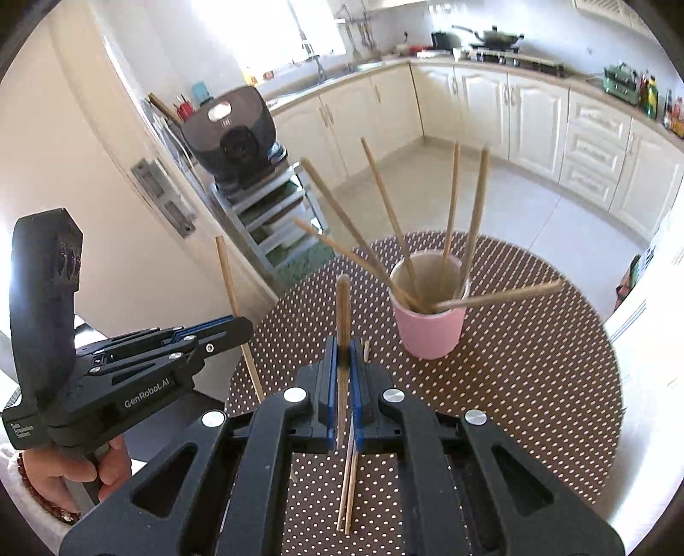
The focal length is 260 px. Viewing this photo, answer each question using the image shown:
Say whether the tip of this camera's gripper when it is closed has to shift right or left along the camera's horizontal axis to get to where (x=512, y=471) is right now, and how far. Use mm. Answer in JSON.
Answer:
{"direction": "right", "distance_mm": 41}

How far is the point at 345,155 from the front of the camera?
5.341ft

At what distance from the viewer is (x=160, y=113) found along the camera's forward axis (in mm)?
914

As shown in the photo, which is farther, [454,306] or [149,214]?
[149,214]

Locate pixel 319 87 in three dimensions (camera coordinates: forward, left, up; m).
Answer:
(1.264, 0.125, 1.134)

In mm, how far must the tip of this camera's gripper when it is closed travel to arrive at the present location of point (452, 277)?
165

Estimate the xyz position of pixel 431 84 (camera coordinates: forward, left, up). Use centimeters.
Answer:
(146.0, -66.1, 141.4)

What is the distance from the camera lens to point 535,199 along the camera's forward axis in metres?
1.23

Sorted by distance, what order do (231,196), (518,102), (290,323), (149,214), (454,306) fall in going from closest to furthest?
(454,306) < (149,214) < (290,323) < (231,196) < (518,102)

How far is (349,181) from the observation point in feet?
5.79

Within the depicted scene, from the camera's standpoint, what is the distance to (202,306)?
39.1 centimetres

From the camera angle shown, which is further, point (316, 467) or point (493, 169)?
point (493, 169)

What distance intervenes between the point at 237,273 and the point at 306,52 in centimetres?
209.5

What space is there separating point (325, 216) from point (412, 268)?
4.767 ft

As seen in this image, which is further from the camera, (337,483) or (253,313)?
(253,313)

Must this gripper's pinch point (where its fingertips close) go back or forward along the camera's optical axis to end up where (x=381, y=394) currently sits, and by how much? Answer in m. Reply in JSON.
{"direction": "back", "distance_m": 0.054}

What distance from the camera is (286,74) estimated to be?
1536mm

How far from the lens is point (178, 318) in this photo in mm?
362

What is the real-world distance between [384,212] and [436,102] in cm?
103.3

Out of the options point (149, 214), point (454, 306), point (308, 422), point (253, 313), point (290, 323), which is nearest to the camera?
point (308, 422)

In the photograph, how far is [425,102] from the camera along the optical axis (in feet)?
5.37

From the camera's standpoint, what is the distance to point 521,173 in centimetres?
138.6

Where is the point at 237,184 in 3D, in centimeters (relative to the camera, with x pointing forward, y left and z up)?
(78.4, 34.3, 31.0)

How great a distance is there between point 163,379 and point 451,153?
2124mm

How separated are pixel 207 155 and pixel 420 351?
74.6cm

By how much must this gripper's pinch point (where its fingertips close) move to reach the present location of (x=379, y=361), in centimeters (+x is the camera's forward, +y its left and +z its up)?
(18.8, -4.7, -6.7)

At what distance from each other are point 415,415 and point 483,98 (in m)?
1.90
